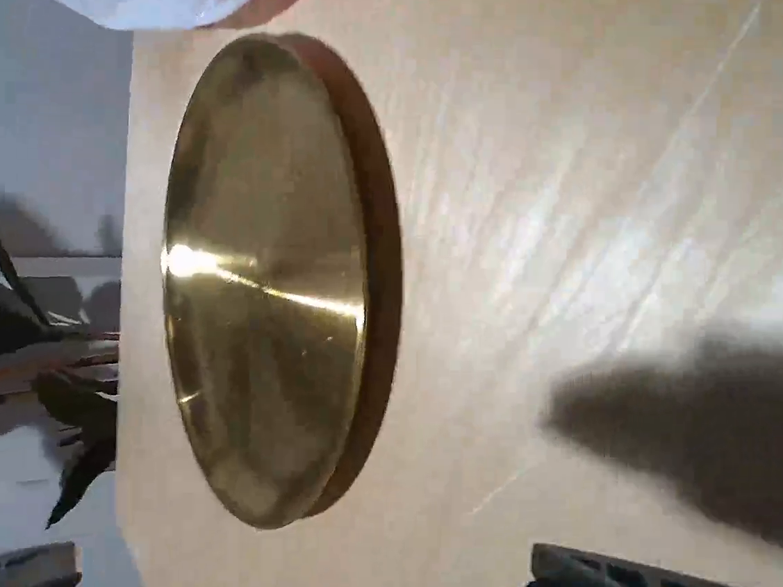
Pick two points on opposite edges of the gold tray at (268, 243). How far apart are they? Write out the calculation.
True size: about 22.2 cm
Edges: (260, 36), (273, 527)
Apparent size = sqrt((273 - 260)^2 + (527 - 36)^2) = 491 px
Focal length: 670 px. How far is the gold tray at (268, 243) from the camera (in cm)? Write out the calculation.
Distance = focal length * true size / apparent size = 670 * 22.2 / 491 = 30.3 cm
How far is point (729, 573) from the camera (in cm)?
13.8
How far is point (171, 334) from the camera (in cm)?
41.3
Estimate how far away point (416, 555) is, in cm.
23.9
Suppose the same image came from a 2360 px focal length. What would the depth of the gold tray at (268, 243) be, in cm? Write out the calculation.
Distance = focal length * true size / apparent size = 2360 * 22.2 / 491 = 106.7 cm
